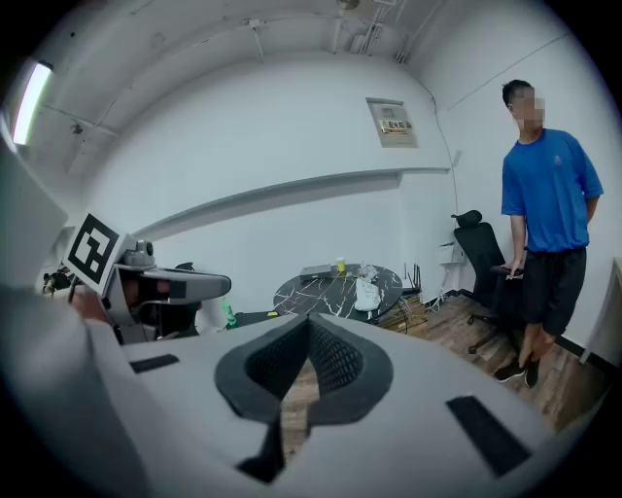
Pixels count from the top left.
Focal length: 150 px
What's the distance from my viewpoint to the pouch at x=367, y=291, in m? 0.63
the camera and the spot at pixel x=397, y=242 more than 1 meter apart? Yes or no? yes
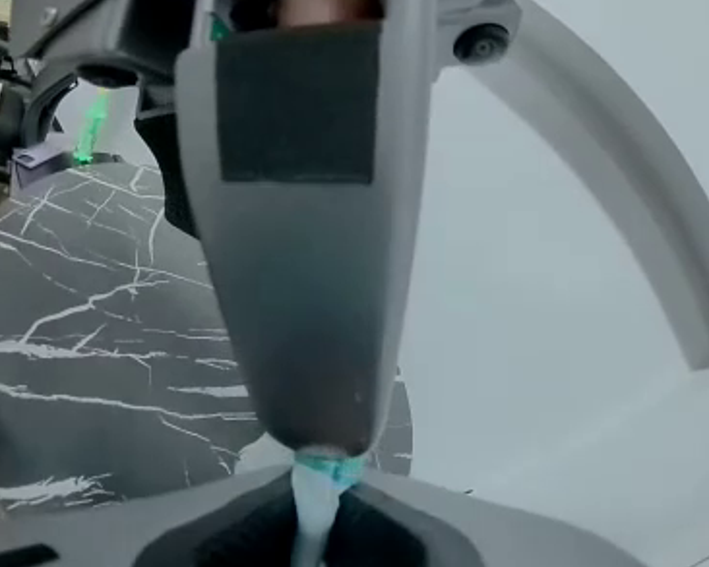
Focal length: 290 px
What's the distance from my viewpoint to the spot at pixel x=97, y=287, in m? 0.28
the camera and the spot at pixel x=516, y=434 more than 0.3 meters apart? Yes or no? yes
